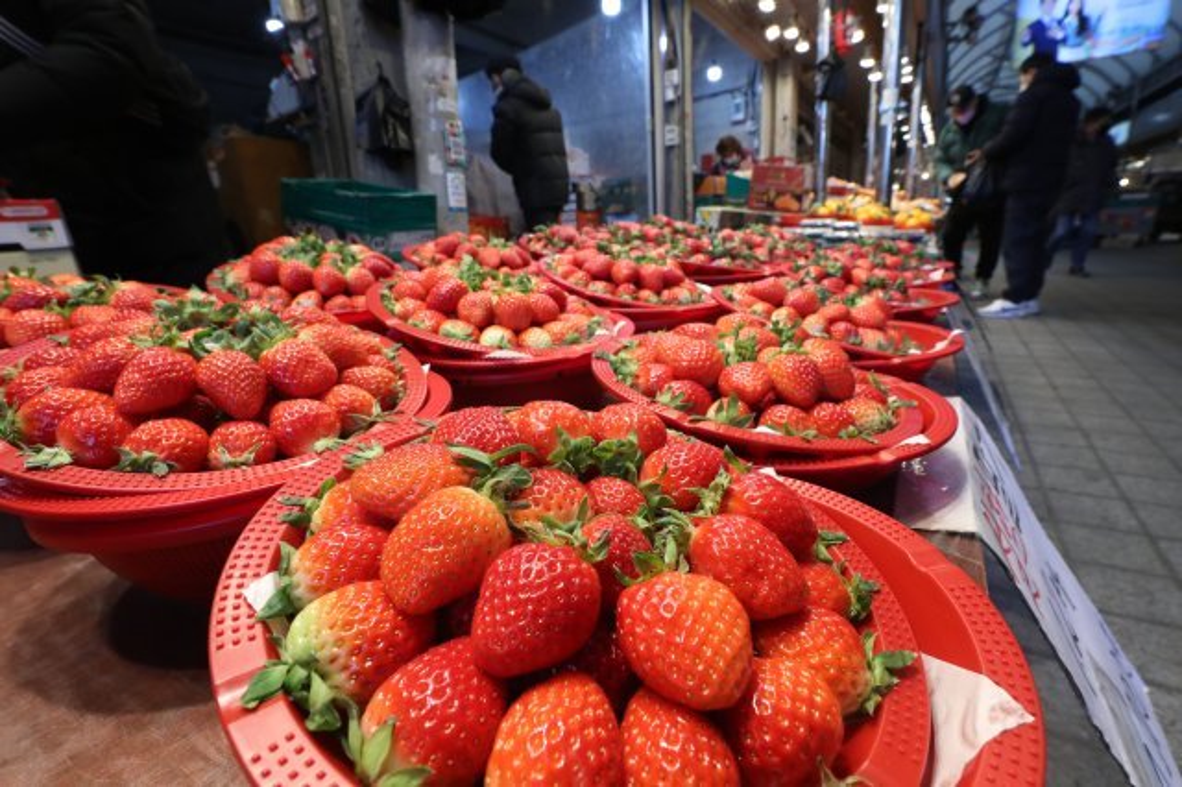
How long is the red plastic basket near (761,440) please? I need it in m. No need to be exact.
About 0.26 m

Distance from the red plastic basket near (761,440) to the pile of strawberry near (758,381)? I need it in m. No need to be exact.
About 0.10 m

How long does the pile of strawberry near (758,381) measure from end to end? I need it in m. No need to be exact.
About 0.27 m

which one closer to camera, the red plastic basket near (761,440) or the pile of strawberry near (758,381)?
The red plastic basket

